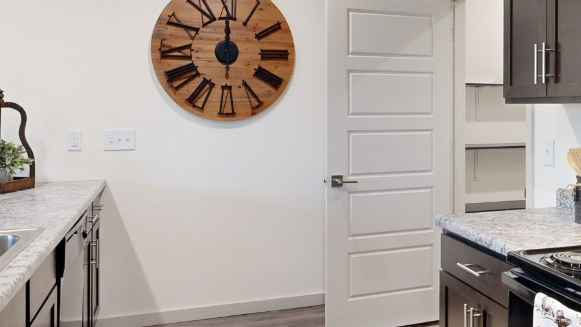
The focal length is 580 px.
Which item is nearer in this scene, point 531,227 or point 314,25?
point 531,227

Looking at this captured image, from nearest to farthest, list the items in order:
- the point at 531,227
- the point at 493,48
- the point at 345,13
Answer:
the point at 531,227, the point at 345,13, the point at 493,48

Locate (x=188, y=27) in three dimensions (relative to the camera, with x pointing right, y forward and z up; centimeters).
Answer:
(-59, 360, 80)

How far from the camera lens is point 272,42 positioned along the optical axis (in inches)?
146

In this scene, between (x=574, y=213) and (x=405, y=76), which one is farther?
(x=405, y=76)

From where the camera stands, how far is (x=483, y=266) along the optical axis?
5.98 feet

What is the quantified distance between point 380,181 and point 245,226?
3.13 ft

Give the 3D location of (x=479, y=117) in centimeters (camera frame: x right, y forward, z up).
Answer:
(142, 425, 35)

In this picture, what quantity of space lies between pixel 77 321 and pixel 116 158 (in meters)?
1.03

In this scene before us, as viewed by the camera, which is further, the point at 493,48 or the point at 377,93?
the point at 493,48

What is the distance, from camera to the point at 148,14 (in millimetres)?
3562

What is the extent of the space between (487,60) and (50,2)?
282 cm

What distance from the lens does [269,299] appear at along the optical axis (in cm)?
379

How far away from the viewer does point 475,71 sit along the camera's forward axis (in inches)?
161

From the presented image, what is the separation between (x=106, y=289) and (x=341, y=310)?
141cm

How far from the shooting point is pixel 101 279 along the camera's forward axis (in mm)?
3564

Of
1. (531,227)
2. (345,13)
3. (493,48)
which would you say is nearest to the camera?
(531,227)

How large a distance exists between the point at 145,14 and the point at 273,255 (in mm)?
1640

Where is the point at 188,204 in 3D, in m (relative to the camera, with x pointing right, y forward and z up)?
(-0.61, 3.66, -0.26)

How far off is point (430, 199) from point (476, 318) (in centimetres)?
160

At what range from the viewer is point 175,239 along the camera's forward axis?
12.0ft

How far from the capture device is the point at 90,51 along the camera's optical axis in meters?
3.49

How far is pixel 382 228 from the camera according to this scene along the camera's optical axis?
333cm
